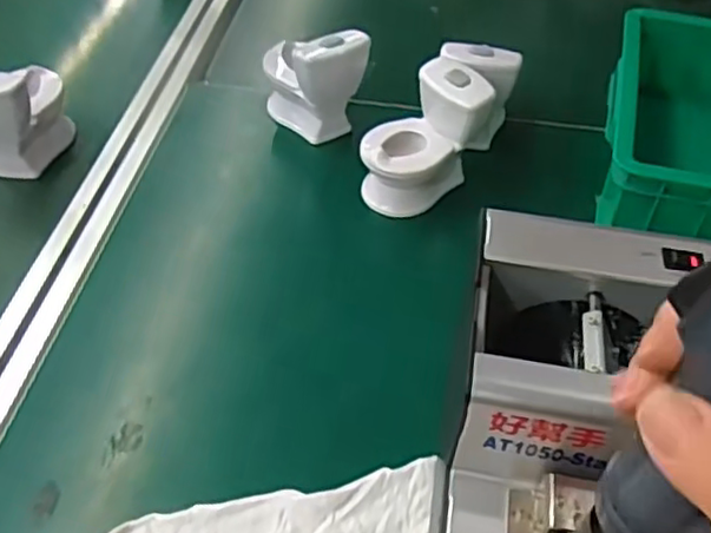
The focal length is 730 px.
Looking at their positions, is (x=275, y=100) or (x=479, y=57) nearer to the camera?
(x=479, y=57)

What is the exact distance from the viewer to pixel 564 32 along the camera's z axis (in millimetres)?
855

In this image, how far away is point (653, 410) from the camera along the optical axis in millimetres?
198

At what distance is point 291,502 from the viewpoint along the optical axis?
42.4cm

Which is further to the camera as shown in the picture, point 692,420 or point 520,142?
point 520,142

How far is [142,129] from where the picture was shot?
66.1 cm

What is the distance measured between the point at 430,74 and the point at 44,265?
33.5cm

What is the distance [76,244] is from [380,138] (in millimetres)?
253

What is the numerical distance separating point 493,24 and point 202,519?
71.1 cm

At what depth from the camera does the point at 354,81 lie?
62.6 cm

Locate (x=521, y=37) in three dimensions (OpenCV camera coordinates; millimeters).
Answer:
(201, -277, 880)

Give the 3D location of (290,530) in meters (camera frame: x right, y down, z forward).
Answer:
(-0.037, 0.150, 0.413)

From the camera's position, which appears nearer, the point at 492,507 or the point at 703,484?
the point at 703,484

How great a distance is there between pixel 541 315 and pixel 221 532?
0.217 meters

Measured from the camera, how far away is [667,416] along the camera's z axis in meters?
0.195

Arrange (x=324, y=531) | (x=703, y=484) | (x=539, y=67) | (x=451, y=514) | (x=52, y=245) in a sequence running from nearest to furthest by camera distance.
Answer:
1. (x=703, y=484)
2. (x=451, y=514)
3. (x=324, y=531)
4. (x=52, y=245)
5. (x=539, y=67)

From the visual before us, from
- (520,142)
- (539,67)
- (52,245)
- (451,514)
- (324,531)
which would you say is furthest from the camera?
(539,67)

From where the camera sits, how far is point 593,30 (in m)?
0.839

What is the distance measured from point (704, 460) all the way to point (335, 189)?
49.7 cm

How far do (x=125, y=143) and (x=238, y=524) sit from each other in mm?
366

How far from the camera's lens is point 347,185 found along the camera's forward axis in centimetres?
65.4

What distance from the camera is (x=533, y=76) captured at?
0.760 metres

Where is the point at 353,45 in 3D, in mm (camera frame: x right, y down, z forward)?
(-2, -181, 595)
